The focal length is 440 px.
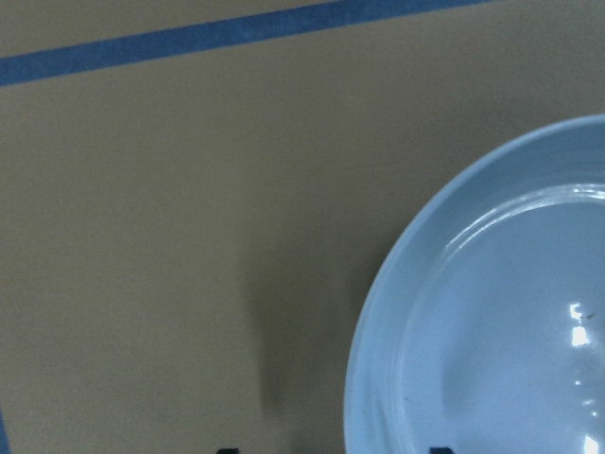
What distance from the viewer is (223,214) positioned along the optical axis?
16.7 centimetres

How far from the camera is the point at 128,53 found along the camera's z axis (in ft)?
0.53

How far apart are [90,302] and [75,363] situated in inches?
0.94

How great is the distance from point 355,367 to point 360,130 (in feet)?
0.29

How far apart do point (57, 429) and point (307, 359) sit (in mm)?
98

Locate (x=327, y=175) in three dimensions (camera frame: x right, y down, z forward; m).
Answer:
(0.010, -0.021, 0.170)

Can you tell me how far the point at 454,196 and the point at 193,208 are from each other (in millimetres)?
95

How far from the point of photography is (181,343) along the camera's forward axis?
0.550ft

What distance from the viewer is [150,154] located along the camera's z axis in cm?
16.4

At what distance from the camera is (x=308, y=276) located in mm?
171

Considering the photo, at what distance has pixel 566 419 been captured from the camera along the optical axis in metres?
0.17

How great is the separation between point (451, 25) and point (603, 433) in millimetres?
173

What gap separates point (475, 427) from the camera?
0.17 metres

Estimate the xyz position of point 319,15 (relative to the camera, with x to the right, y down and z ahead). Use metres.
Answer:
(0.006, -0.082, 0.168)

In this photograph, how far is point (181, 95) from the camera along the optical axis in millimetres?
164

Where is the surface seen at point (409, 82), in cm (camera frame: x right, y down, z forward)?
(4.2, -5.7, 17.2)

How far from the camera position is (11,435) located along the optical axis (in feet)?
0.53

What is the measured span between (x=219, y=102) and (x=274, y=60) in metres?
0.03
